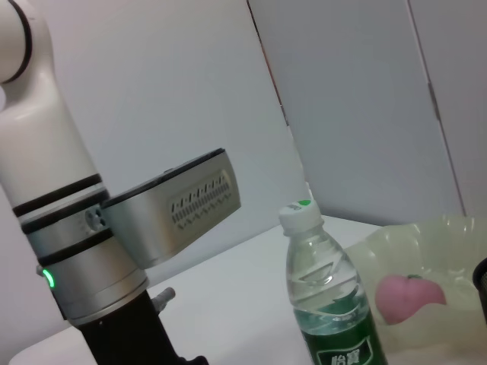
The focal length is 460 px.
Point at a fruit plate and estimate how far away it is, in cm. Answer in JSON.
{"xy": [449, 235], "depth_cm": 54.7}
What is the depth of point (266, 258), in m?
0.793
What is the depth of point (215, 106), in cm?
88.2
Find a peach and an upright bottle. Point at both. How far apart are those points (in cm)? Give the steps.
Peach: pixel (409, 295), depth ≈ 44.2 cm
Upright bottle: pixel (326, 304), depth ≈ 35.2 cm
Offset in the image plane ≈ 9.5 cm
Depth offset = 44.2 − 35.2 = 9.0 cm
Straight-line distance = √(offset in the image plane² + depth offset²) = √(9.5² + 9.0²) = 13.1 cm
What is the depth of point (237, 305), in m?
0.655
